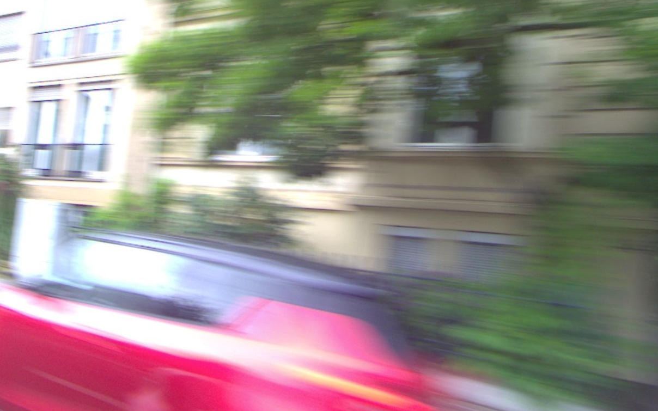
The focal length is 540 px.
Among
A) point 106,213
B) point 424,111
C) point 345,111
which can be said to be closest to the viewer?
point 424,111

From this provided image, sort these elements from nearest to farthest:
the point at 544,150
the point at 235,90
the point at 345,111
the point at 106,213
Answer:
the point at 235,90 → the point at 544,150 → the point at 345,111 → the point at 106,213

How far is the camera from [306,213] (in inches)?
434

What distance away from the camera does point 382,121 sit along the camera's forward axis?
31.1 ft

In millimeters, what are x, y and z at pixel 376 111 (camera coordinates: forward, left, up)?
(8243, -673, 1344)

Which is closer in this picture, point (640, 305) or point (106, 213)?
point (640, 305)

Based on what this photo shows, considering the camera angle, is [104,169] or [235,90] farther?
[104,169]

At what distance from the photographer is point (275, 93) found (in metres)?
5.11

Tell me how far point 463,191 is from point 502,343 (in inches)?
126

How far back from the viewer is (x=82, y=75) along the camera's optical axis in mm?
12513

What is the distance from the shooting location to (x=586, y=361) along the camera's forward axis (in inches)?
212

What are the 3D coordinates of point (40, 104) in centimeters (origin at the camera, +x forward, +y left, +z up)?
(1366, 773, 263)

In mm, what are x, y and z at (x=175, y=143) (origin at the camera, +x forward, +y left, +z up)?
(5895, 1725, 666)

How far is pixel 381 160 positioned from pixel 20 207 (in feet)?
23.7

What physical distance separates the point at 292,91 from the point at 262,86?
298 millimetres

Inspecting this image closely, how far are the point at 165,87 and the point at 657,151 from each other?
5096 mm

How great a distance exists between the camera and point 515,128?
867 centimetres

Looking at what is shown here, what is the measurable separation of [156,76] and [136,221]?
4083 mm

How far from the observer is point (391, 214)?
9.25 meters

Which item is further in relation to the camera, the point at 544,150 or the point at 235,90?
the point at 544,150

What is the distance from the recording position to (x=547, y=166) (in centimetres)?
852

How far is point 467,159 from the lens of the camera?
8.96 meters

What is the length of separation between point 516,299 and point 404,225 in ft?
10.4
